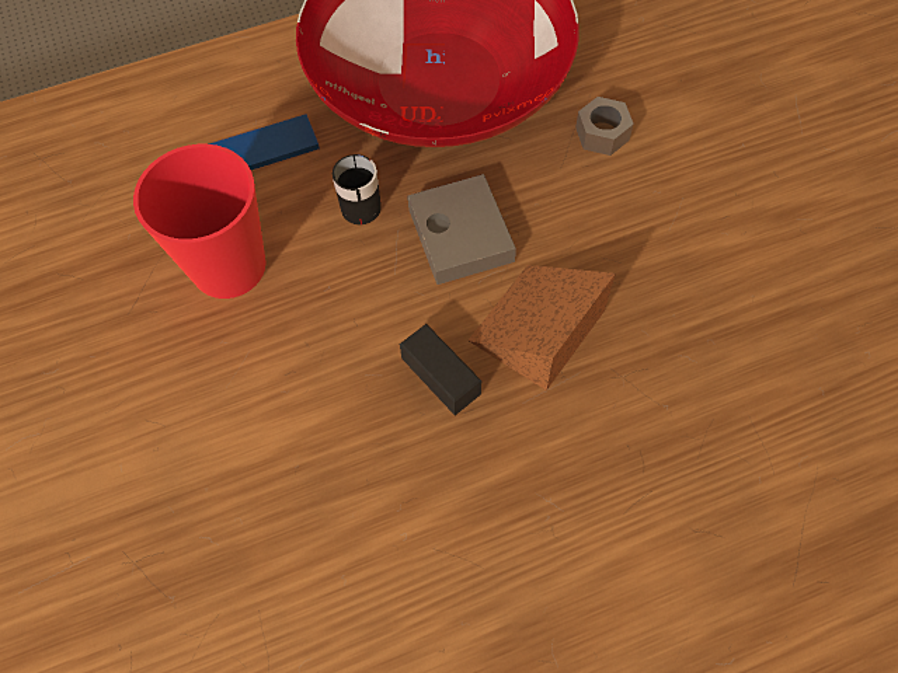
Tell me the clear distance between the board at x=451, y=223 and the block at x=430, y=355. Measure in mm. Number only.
46
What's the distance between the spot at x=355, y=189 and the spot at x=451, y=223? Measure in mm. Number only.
75
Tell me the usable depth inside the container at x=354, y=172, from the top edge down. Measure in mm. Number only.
43
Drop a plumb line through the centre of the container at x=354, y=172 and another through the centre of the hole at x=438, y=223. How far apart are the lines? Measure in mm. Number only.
67
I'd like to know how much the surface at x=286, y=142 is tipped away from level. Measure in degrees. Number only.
0
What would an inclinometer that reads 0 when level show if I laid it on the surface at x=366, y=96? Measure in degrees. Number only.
31
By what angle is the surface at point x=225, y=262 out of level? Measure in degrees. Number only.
83
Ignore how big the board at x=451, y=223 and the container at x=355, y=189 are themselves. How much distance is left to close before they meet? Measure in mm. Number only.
21
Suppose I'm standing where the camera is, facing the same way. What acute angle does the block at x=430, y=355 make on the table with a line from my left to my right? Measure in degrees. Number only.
49
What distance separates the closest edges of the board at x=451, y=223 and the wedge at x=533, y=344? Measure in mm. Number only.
9
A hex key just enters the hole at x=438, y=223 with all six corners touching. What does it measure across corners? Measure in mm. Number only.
18
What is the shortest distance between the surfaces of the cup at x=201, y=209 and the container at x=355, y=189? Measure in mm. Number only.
60
